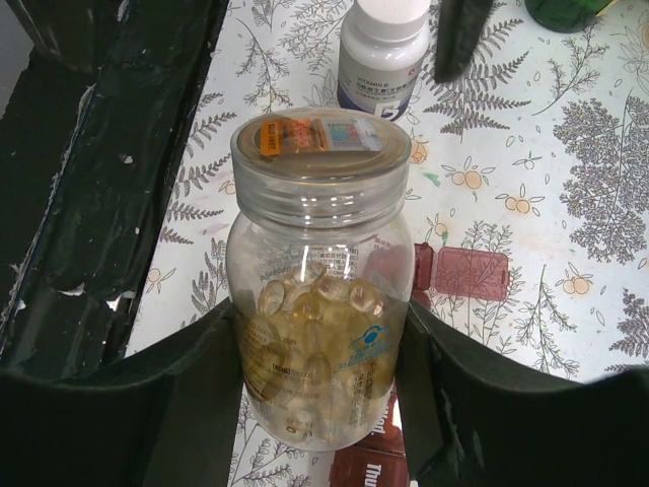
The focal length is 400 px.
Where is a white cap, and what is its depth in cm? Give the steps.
Pixel: (381, 19)
Opposite edges: (354, 20), (426, 20)
Size in pixels = 426 - 354 = 72 px
Real size ≈ 3.6 cm
Depth = focal length × real size / size in pixels = 400 × 3.6 / 72 = 20.0 cm
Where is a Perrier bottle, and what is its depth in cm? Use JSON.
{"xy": [560, 15], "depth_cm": 28.8}
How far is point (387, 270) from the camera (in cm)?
9.3
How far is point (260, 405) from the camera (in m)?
0.12
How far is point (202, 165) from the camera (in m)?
0.27
